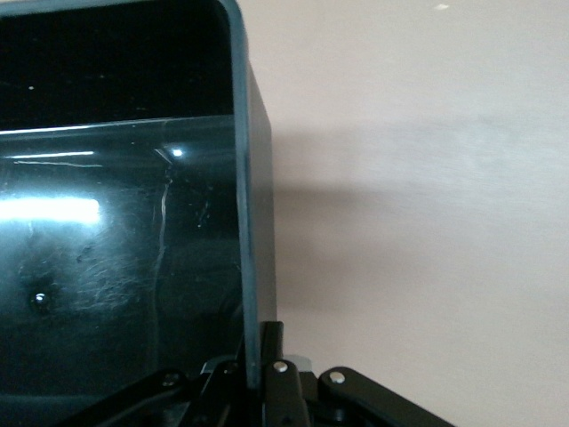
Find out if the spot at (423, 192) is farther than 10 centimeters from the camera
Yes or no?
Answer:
Yes
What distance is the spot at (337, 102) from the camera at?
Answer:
Around 27.2 centimeters
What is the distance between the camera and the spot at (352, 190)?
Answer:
Around 27.6 centimeters
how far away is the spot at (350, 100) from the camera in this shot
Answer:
Around 26.9 centimeters
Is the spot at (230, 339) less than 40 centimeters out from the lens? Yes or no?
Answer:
Yes
